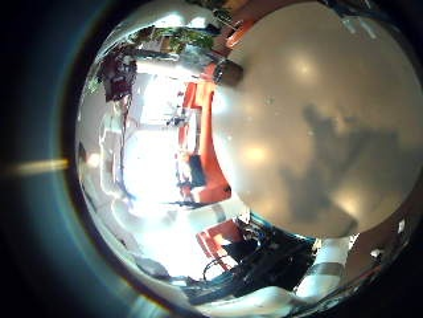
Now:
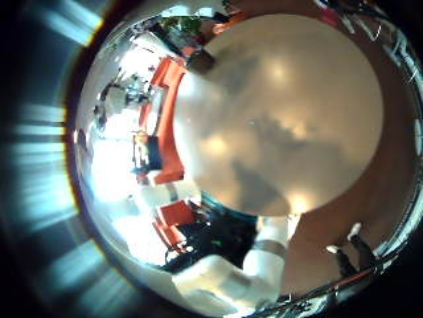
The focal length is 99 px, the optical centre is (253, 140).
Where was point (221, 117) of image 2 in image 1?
[267, 129]
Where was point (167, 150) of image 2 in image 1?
[209, 166]
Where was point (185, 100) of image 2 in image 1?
[221, 116]
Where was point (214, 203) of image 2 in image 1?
[264, 221]
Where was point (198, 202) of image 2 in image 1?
[246, 219]
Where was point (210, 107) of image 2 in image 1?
[252, 120]
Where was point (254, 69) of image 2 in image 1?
[293, 66]
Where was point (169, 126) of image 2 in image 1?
[209, 143]
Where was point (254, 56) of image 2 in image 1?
[287, 51]
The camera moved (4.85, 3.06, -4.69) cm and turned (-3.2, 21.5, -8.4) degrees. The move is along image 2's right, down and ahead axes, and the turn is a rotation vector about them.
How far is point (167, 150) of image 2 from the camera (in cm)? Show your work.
Match in image 1: (209, 166)
Lens distortion: too large to triangulate
Estimated depth ≈ 80.4 cm
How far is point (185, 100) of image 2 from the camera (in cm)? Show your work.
Match in image 1: (221, 116)
Lens distortion: too large to triangulate
Estimated depth ≈ 41.5 cm
